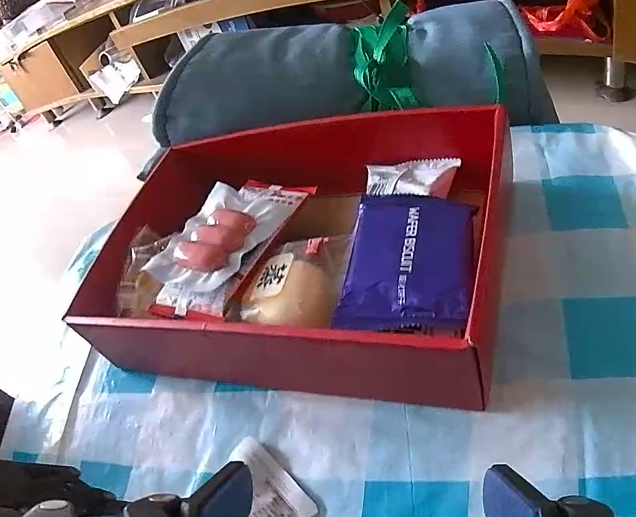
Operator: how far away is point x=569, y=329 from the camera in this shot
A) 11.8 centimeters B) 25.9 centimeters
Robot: B
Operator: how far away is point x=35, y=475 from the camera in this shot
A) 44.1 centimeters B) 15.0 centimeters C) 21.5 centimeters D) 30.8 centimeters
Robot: C
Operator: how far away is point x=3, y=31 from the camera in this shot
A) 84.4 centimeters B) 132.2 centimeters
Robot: B
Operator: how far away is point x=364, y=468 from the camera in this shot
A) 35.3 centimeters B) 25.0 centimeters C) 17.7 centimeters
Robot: B
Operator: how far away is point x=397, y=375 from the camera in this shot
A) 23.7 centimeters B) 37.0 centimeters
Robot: A
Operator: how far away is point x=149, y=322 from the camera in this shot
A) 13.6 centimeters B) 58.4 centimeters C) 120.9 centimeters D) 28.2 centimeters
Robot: D
